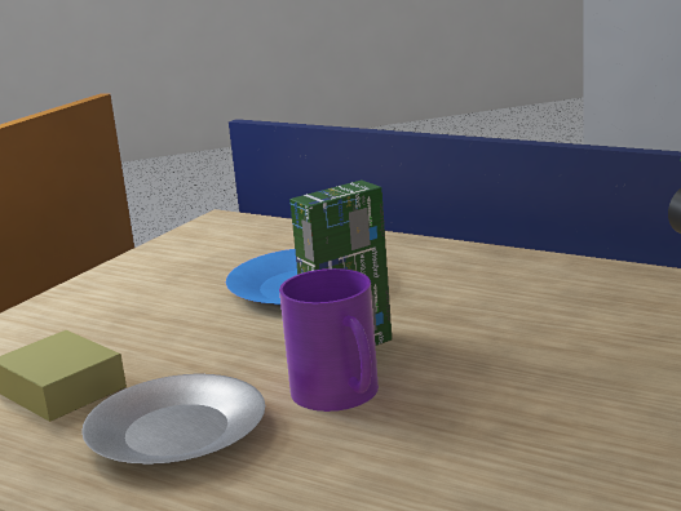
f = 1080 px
distance from camera to the box @ <58, 374>: 1076 millimetres.
the point at <262, 346> depth from viewpoint: 1193 millimetres.
the mug @ <330, 338> distance from viewpoint: 1014 millimetres.
sensor-to-point at <26, 398> distance: 1089 millimetres.
the point at <48, 390> distance from viewpoint: 1059 millimetres.
